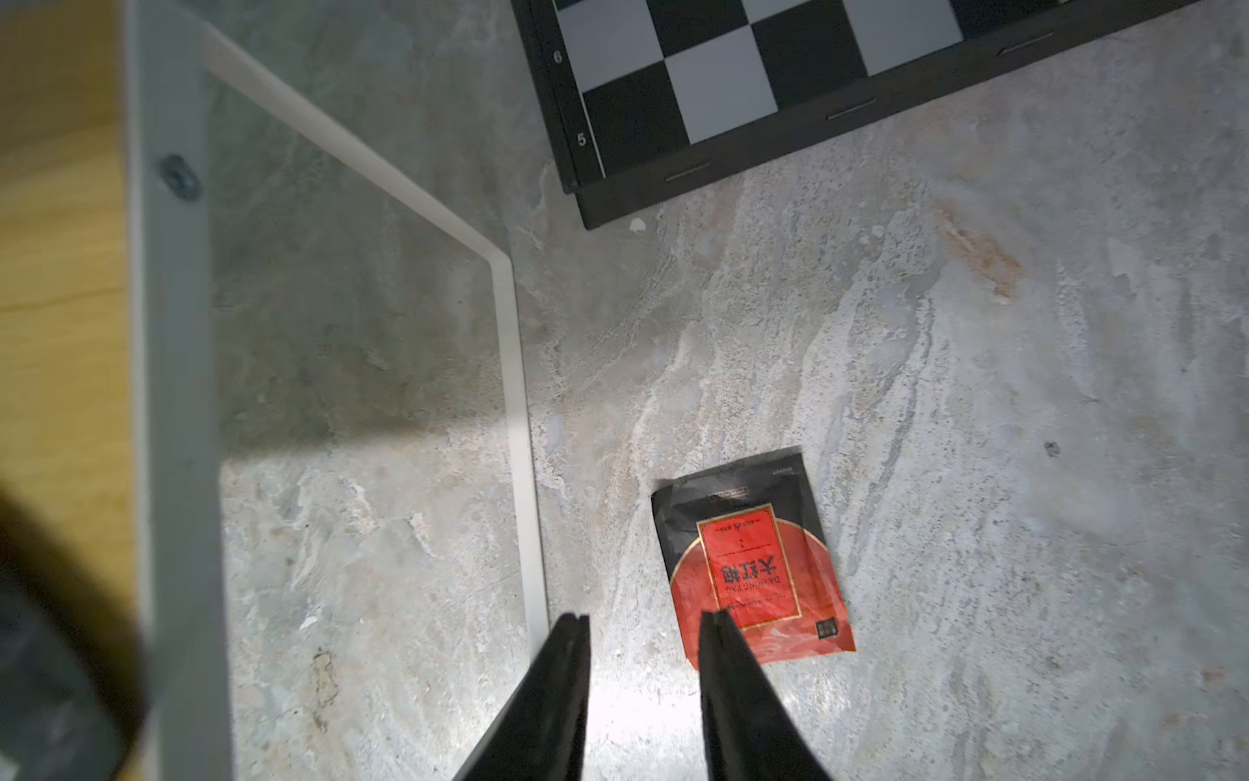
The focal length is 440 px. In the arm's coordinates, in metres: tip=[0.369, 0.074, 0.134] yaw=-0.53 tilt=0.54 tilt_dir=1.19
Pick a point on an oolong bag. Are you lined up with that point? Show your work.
Oolong bag: at (743, 546)
Where the gripper would land: (659, 511)
Gap right in the picture ≈ 0.042 m
Gap up in the picture ≈ -0.014 m
Picture right, in the arm's axes = (cos(yaw), sin(yaw)) = (cos(-0.53), sin(-0.53)) = (0.863, -0.506)
Picture up, in the arm's axes = (-sin(yaw), cos(yaw)) = (0.506, 0.863)
Move = gap right · picture right + gap up · picture up = 0.042 · (0.863, -0.506) + (-0.014) · (0.506, 0.863) = (0.029, -0.033) m
New position = tip + move = (0.369, 0.074) + (0.029, -0.033) = (0.398, 0.041) m
Length of the move = √(0.029² + (-0.033)²) = 0.044 m
Lined up (within 0.02 m)? 0.044 ≥ 0.02, so no
